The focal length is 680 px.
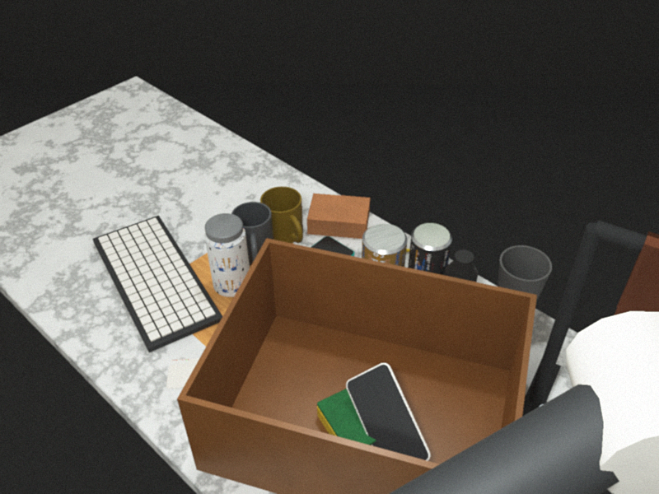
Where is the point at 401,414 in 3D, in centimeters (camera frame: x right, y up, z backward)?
(9.8, -22.8, -92.9)

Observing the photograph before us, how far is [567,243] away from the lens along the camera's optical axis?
255.7 centimetres

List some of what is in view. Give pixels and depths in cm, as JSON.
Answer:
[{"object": "keyboard", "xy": [156, 283], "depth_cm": 117.4}, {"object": "cup", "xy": [524, 268], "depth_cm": 112.0}, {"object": "mug", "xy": [287, 220], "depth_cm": 122.9}, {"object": "box", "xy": [338, 216], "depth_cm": 126.8}]

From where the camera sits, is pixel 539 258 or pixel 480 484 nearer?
pixel 480 484

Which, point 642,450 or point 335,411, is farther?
point 335,411

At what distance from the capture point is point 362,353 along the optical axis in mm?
1079

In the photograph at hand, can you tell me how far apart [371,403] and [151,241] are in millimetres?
543

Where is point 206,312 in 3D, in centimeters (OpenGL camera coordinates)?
(-20.3, -10.8, -112.6)

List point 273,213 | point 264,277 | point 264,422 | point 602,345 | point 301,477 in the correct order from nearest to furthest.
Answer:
point 602,345 → point 264,422 → point 301,477 → point 264,277 → point 273,213

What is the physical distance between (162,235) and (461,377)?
23.65 inches

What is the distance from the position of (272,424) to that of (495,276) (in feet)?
5.804

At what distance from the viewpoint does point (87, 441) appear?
1961 mm

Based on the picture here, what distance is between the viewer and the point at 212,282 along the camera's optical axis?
1.171 metres

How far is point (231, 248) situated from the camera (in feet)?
3.578

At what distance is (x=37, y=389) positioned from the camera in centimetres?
209.2

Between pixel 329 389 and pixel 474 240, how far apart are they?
1.657 m

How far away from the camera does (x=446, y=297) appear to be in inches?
38.89

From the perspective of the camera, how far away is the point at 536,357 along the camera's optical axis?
1075 millimetres
